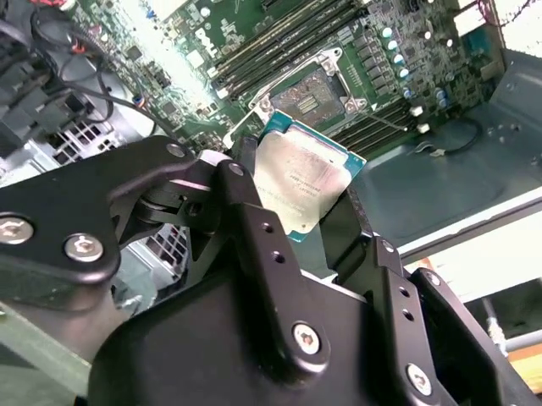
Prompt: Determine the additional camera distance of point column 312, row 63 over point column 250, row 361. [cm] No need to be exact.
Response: Around 25 cm.

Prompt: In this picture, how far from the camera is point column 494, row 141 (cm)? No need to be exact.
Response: Around 28 cm.

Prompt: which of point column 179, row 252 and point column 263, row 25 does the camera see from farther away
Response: Point column 179, row 252.

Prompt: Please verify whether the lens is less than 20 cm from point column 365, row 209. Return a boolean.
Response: False

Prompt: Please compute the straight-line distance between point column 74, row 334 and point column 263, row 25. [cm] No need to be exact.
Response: Around 30 cm.

